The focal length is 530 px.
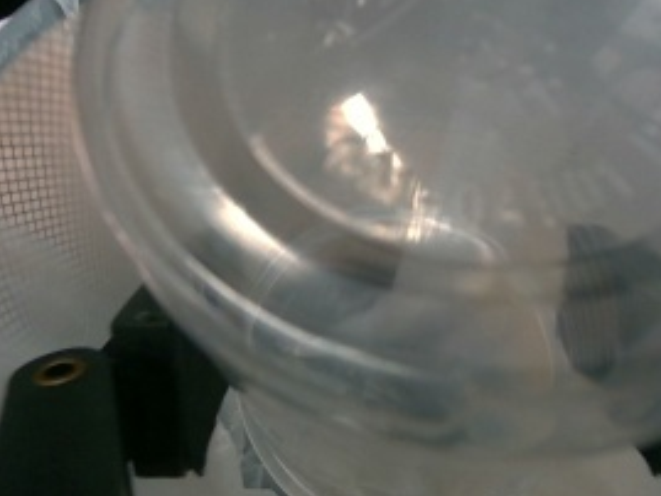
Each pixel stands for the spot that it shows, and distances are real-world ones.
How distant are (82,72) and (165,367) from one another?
4.22 inches

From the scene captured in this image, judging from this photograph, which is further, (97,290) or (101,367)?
(97,290)

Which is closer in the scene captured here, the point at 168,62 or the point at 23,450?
the point at 23,450

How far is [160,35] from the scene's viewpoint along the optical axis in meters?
0.151

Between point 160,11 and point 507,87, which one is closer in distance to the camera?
point 507,87

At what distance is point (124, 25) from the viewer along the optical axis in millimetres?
152

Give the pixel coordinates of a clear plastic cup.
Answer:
(473,182)

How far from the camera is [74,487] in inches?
2.03

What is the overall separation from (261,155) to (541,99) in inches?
2.76

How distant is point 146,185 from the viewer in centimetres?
11.8

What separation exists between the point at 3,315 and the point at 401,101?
0.405 feet

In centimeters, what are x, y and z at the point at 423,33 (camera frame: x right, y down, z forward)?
(2.6, -6.0, 14.5)

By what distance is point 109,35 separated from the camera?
15.0cm

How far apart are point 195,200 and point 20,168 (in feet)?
0.229

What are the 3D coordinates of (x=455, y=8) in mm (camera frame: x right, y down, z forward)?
(36, -69, 149)

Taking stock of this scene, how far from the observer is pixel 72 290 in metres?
0.183

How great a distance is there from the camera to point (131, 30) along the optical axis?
0.152 m

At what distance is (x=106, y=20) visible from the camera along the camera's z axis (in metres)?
0.151
